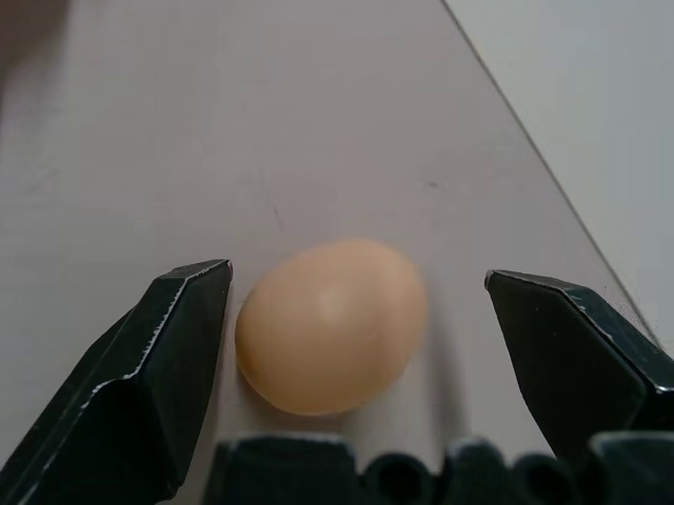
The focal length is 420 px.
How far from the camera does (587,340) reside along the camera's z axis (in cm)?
6.6

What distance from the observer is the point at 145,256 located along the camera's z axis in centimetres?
10.1

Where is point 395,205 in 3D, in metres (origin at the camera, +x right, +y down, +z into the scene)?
(0.021, -0.015, 0.141)

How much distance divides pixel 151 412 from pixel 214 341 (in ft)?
0.086

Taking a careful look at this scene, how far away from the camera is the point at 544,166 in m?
0.188

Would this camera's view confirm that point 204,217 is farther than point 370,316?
Yes

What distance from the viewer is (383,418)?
0.357 feet

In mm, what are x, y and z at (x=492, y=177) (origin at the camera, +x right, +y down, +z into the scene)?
(65, -29, 169)

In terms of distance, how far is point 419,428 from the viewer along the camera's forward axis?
11.2cm

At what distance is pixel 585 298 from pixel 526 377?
2.4cm

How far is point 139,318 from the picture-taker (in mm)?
65

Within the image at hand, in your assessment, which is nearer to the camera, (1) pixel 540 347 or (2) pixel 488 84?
(1) pixel 540 347

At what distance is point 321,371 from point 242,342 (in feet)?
0.060

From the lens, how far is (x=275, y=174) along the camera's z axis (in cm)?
12.6

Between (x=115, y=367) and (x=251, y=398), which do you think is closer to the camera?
(x=115, y=367)

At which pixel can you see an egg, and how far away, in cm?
(332, 323), 8.6 cm

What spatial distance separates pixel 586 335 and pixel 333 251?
0.166ft

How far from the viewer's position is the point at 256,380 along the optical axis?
8.9 centimetres
